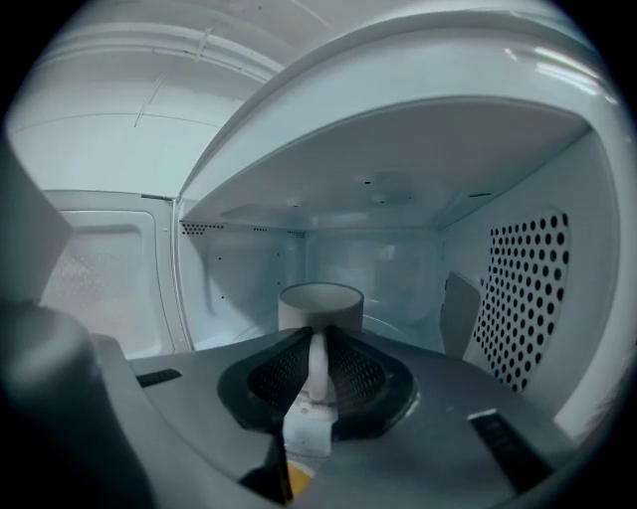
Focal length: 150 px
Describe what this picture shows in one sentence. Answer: A fisheye view from a gripper shows its black jaws at the handle of a white mug inside an open white microwave.
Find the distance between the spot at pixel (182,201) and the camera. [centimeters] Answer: 13.7
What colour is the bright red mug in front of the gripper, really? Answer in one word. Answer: White
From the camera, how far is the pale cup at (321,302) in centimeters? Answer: 12.8
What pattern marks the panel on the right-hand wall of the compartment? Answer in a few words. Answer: Rows of dark round holes
